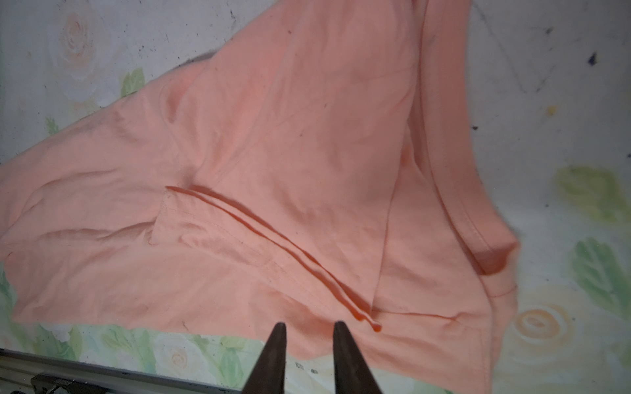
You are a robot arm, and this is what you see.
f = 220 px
Relative to my fingertips, how far to the side is the folded sleeve near (267, 238)?
Answer:
3.2 centimetres left, roughly.
How far in the gripper's pointing direction does the folded sleeve near (267, 238) lie beyond the fingertips?
Answer:
8.7 centimetres.
